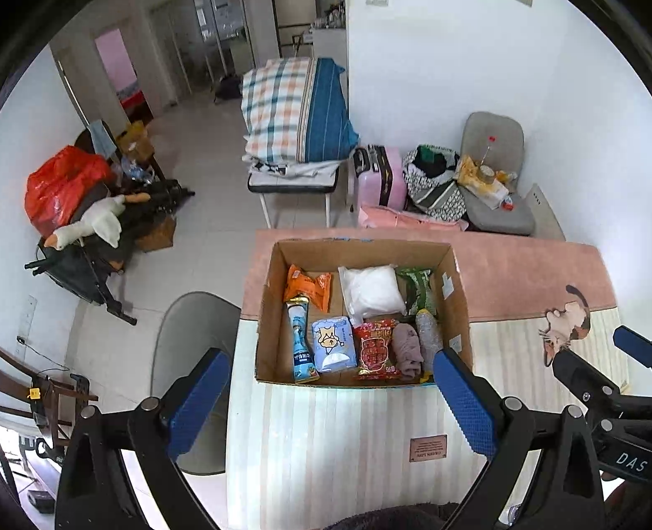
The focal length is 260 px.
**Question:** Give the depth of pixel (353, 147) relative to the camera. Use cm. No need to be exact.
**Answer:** 106

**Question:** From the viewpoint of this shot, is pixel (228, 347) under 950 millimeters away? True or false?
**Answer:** True

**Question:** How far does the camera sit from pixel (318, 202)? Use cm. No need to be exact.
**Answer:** 159

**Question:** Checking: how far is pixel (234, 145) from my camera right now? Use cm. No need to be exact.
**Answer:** 203

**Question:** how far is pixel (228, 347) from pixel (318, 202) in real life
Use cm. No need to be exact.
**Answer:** 126

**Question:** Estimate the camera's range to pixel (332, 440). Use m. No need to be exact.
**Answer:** 0.37

